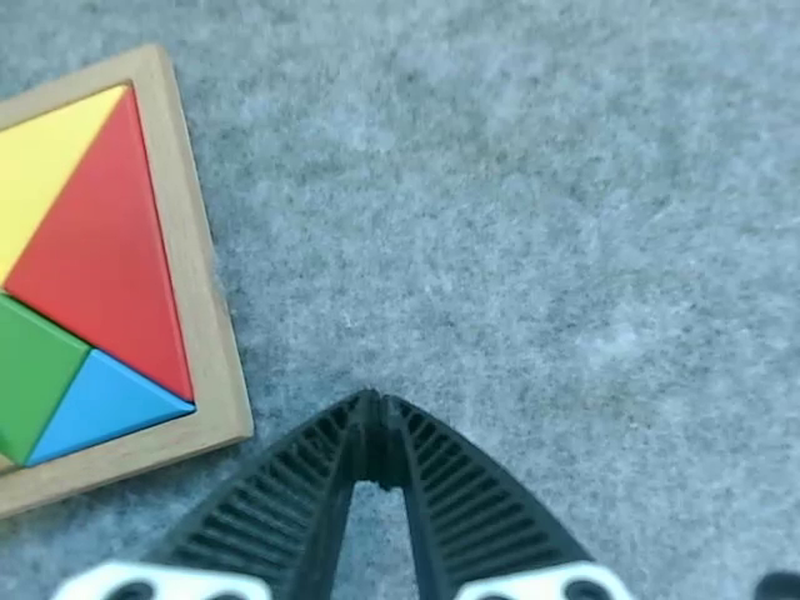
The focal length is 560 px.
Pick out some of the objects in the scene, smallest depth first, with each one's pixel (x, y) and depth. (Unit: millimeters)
- black plastic part: [281, 520]; 89 mm
- blue triangle block: [106, 400]; 146 mm
- green block: [39, 360]; 151 mm
- red triangle block: [96, 265]; 155 mm
- yellow triangle block: [39, 155]; 167 mm

